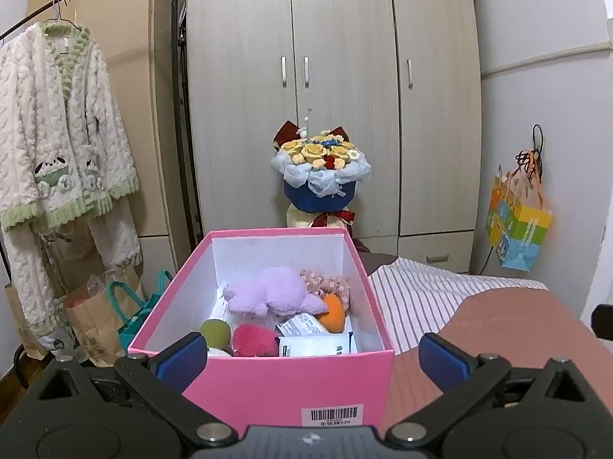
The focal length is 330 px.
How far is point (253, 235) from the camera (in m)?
0.47
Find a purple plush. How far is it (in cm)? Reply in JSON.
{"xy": [270, 290], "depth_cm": 38.8}
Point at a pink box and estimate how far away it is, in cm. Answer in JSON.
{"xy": [288, 384], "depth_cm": 22.5}
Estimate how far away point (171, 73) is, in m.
1.10
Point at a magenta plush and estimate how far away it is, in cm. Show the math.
Location: (254, 339)
Endpoints: (231, 340), (278, 340)
Size in the image = 278 - 231 = 47 px
Real size: about 5.3 cm
Distance = focal length * real size / size in the image = 330 * 5.3 / 47 = 37.2 cm
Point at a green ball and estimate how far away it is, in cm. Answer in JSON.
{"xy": [214, 332], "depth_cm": 36.6}
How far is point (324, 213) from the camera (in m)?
0.92
